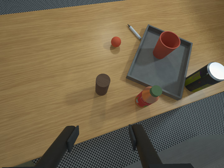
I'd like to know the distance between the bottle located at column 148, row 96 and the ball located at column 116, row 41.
Just about 0.249 meters.
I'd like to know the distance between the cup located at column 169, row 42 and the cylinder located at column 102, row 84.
Just about 0.328 meters.
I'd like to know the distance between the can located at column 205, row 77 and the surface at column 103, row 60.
Just about 0.345 meters.
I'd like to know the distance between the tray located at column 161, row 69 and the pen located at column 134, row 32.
Just about 0.195 meters.
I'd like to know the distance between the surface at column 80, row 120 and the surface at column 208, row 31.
Just about 0.709 meters.
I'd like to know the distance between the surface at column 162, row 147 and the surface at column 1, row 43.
Just about 1.328 meters.
